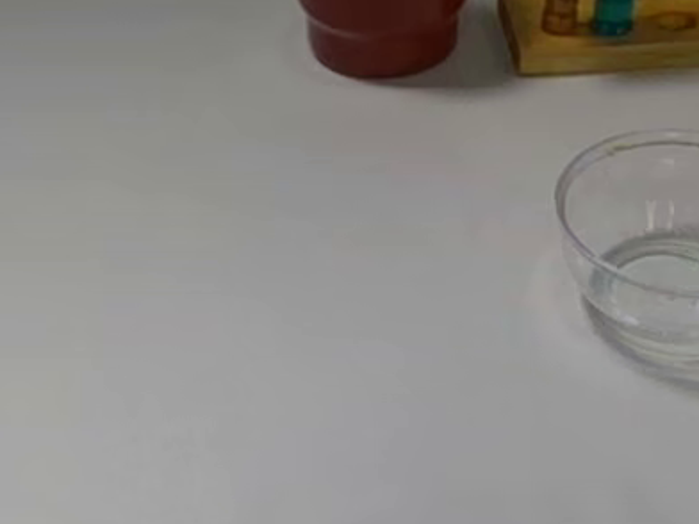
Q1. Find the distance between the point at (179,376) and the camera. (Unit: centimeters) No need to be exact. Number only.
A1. 39

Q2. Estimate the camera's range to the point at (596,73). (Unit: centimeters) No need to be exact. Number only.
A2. 52

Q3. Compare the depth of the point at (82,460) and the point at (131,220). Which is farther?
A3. point at (131,220)

